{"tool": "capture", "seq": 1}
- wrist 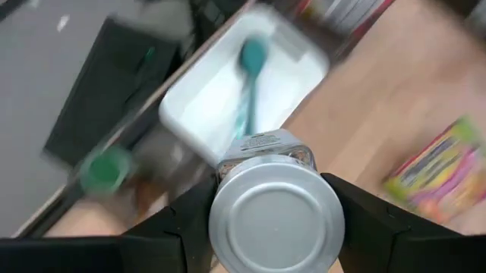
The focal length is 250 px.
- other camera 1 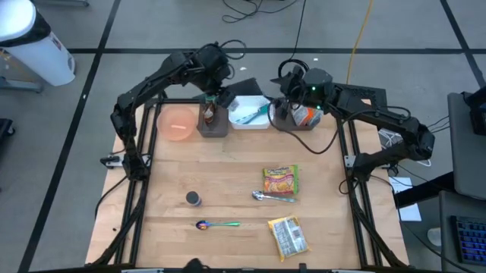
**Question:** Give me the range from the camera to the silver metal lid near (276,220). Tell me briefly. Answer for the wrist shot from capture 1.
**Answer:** I'd say 7.4 cm.

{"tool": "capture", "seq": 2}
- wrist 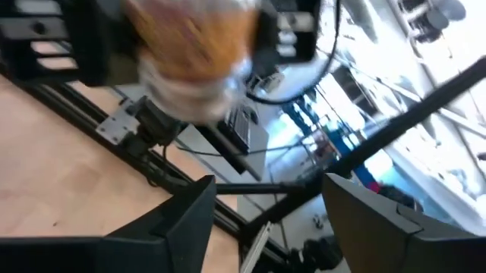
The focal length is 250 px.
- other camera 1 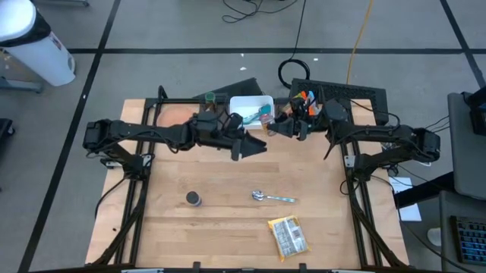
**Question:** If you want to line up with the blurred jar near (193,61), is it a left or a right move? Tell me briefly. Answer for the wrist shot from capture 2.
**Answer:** Should be left.

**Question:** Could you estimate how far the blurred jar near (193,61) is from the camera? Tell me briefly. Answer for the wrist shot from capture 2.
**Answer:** It's about 8.1 cm away.

